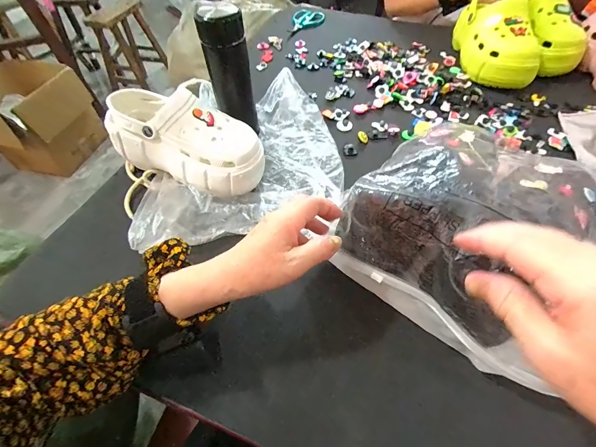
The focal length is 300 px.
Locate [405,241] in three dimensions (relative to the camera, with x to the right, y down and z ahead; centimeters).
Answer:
(11.1, 1.8, 31.1)

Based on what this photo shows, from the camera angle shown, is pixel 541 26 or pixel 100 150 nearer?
pixel 541 26

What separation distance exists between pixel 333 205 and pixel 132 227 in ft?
0.890

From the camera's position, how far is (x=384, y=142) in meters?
0.535

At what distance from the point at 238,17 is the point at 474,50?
50.3cm

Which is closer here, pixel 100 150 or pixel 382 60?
pixel 382 60

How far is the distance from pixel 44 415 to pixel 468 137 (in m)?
0.537

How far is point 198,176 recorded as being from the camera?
1.472 feet

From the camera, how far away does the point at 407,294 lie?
0.325m

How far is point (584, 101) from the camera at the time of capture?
0.589 meters

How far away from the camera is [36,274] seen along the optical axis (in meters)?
0.497

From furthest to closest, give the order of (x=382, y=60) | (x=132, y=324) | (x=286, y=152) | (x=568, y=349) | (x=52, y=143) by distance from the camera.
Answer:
(x=52, y=143) → (x=382, y=60) → (x=286, y=152) → (x=132, y=324) → (x=568, y=349)

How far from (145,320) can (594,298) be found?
0.957 feet

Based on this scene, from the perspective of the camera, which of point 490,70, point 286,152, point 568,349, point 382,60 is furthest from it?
point 382,60

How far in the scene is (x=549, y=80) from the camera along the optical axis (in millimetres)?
627

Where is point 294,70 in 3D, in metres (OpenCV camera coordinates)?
(-0.009, -0.350, 0.688)

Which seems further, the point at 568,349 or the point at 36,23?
the point at 36,23

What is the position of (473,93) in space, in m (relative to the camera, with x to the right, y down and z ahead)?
(0.351, -0.259, 0.601)

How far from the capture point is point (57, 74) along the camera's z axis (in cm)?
160.6

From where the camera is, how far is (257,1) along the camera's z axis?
1046 millimetres

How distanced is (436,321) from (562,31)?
2.205 feet

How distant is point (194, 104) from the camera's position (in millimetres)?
430

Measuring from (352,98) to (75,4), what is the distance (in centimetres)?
200.9
